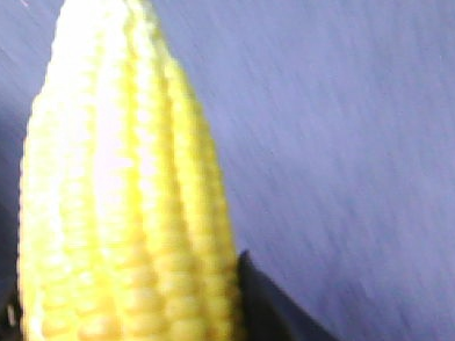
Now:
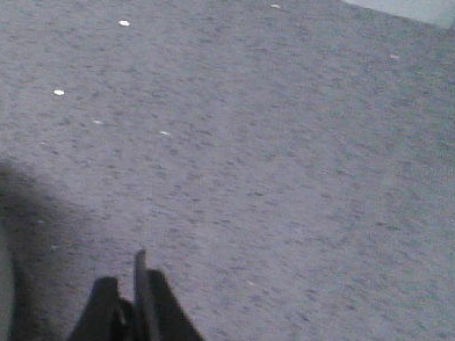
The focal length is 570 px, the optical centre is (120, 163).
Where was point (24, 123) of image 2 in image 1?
out of view
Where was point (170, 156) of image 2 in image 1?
hidden
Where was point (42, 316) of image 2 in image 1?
hidden
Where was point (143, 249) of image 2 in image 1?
hidden
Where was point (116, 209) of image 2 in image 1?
hidden
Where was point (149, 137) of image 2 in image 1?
hidden
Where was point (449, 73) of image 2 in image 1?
out of view
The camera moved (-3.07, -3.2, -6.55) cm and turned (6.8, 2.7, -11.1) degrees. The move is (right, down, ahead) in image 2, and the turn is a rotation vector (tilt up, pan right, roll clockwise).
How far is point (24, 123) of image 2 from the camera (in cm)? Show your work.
In image 1: out of view, so can't triangulate
Estimated depth ≈ 44.3 cm
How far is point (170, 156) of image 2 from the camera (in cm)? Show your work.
In image 1: hidden, so can't triangulate
Estimated depth ≈ 41.8 cm
